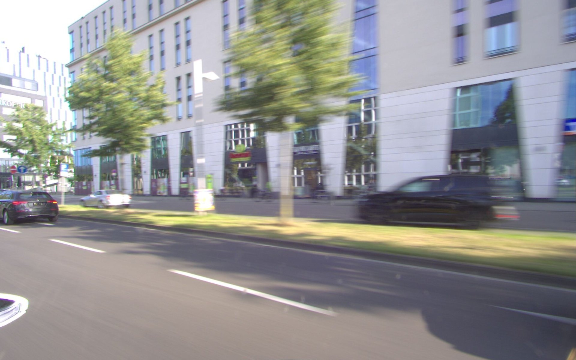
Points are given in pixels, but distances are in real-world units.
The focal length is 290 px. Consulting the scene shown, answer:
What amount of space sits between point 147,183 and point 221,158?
41.5 feet

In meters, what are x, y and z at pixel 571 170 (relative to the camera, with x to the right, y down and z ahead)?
(15.17, -0.77, 15.81)

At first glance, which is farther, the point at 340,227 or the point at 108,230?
the point at 108,230

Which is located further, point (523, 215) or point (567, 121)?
point (567, 121)

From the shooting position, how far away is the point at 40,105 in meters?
20.4

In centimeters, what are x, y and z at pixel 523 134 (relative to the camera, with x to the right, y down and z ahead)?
(1329, -279, 1668)

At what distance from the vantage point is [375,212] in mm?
9847

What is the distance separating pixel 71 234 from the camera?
9581 mm

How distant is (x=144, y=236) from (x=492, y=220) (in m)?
10.4

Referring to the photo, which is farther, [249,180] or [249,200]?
[249,180]

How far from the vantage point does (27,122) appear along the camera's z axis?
1969 centimetres

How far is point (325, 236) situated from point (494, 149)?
15333mm

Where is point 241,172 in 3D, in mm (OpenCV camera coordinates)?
(-4442, -1206, 28199)

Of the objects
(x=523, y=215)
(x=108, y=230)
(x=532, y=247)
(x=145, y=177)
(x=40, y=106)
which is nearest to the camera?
(x=532, y=247)

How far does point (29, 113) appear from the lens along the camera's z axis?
66.2ft

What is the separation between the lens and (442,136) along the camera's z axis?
18.8 metres

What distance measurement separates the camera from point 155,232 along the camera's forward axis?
1011 centimetres

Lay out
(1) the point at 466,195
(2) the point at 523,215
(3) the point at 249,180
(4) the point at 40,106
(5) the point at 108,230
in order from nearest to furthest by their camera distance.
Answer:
(1) the point at 466,195 < (5) the point at 108,230 < (2) the point at 523,215 < (4) the point at 40,106 < (3) the point at 249,180

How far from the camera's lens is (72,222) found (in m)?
13.1

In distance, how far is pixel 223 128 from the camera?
1143 inches

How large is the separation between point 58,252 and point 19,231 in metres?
5.32

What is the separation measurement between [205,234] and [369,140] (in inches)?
609

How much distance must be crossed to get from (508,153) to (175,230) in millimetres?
18606
